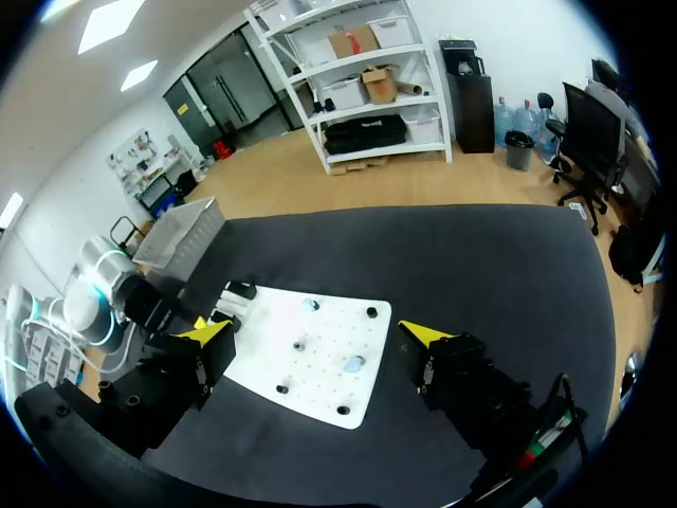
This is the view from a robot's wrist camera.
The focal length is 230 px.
**Question:** Would the board at (318, 360) be more than 60 cm from the camera in this shot?
A. Yes
B. No
**Answer:** B. No

**Question:** Is the point at (405, 195) nearer to the point the photo was taken from than the point at (369, 413)?
A. No
B. Yes
**Answer:** A. No

**Question:** What's the range from the camera to the point at (326, 184)?
A. 79.4 cm
B. 194.9 cm
C. 124.4 cm
D. 305.5 cm
**Answer:** B. 194.9 cm

